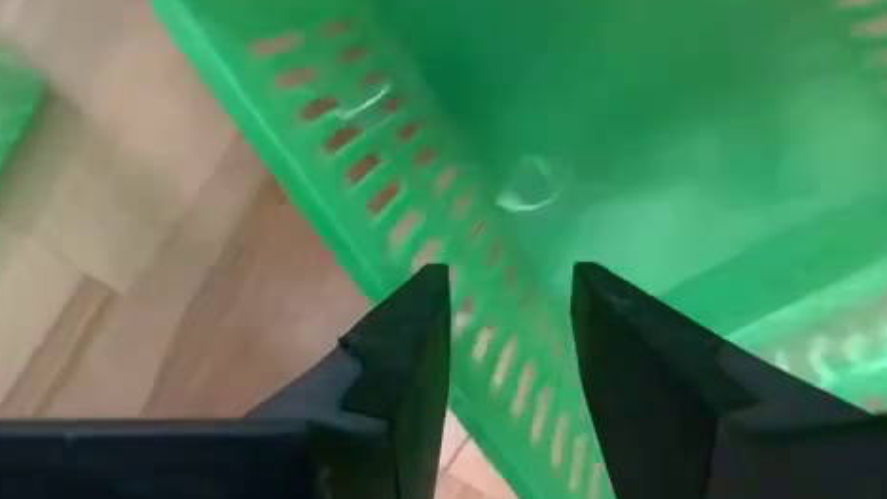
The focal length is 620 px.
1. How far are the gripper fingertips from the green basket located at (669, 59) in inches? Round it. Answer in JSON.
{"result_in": 3}
